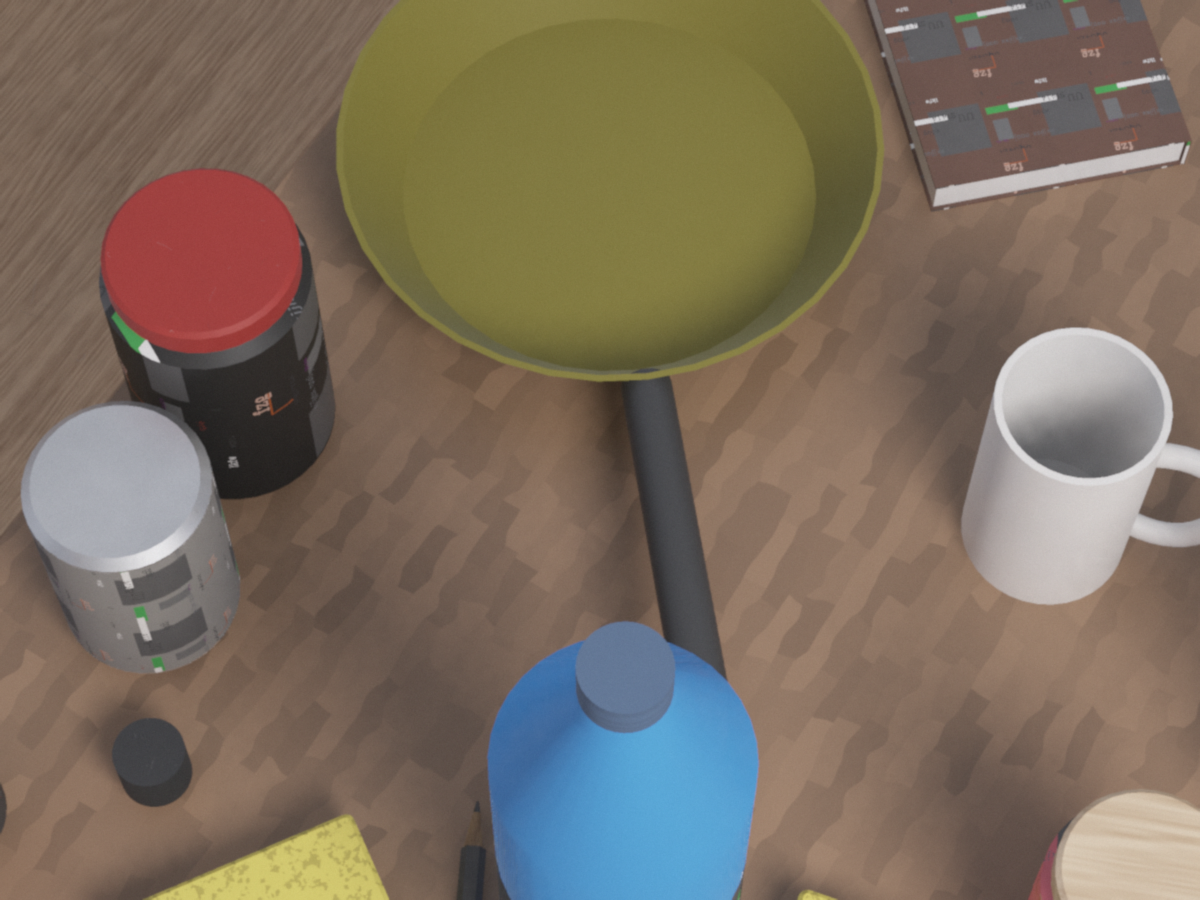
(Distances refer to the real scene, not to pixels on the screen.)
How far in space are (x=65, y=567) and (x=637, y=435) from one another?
24.3 centimetres

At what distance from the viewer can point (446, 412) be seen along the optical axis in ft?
4.145

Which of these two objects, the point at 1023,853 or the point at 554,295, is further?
the point at 554,295

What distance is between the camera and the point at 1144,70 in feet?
4.331

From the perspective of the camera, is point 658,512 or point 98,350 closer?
point 658,512

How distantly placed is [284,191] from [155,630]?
0.242 m

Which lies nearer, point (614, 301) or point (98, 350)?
point (614, 301)

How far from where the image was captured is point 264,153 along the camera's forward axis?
2230 millimetres

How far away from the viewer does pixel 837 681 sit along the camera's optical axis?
120.7 cm

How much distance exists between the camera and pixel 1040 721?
119.9cm

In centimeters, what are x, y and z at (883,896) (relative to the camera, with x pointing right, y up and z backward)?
(11.4, -17.9, -116.6)

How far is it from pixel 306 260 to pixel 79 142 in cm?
112.9

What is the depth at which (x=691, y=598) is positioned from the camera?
3.781ft

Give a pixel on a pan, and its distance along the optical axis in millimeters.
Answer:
[614,201], 1307 millimeters

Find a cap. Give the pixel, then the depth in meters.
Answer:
(152, 762), 1.164 meters

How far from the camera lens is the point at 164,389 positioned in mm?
1156

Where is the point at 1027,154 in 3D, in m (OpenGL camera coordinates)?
(0.191, 0.132, -1.300)

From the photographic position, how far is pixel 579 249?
4.251 feet

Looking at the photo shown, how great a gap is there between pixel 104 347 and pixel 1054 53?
1.014 metres
